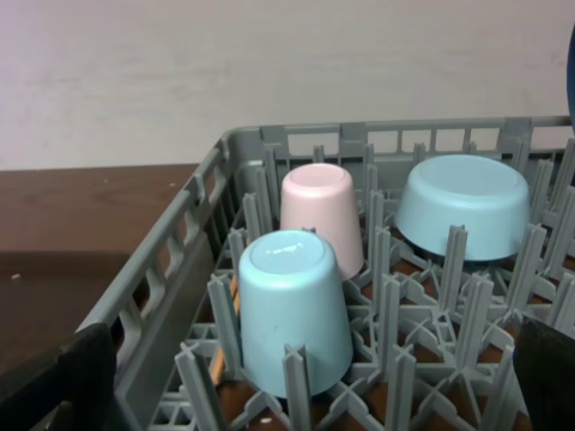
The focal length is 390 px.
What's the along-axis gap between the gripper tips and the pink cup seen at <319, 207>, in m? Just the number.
0.198

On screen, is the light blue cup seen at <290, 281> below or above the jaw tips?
above

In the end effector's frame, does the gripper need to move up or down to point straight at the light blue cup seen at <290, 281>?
down

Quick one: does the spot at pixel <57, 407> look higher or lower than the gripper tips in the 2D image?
lower

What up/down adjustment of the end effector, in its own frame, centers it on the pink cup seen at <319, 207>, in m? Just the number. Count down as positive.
0.047

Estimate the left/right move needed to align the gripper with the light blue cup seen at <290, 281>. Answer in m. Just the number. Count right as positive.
-0.015

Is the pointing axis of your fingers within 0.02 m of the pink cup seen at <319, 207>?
no

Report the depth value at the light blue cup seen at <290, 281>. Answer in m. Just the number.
0.207

